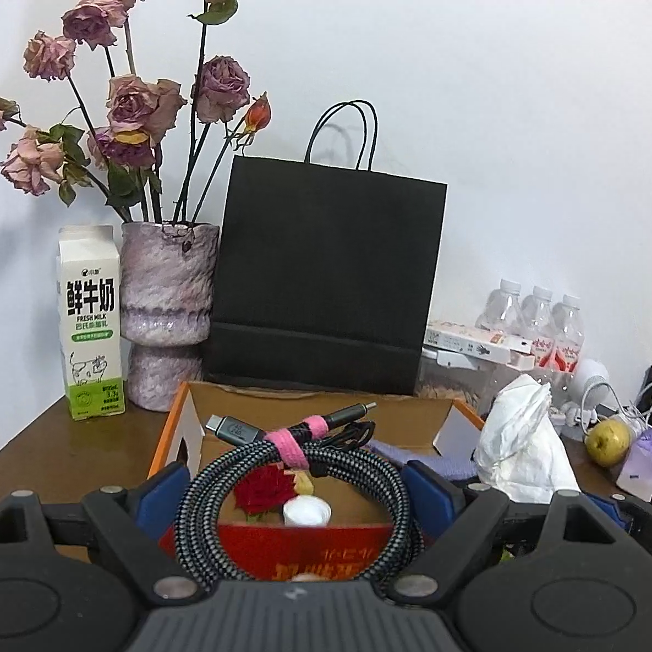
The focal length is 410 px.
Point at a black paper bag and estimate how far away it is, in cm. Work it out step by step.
Location: (327, 264)
Opposite edges: (217, 265), (430, 295)
Size in the image = sqrt((430 - 217)^2 + (295 - 265)^2) = 215 px
Real size ≈ 24.9 cm
Depth = focal length * real size / size in the image = 410 * 24.9 / 215 = 47.5 cm
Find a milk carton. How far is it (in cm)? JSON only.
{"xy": [89, 272], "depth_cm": 41.6}
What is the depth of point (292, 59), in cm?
46.8
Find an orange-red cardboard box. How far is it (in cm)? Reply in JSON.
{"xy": [269, 549], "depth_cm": 24.4}
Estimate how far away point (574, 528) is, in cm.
7.8
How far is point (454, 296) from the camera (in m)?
0.576
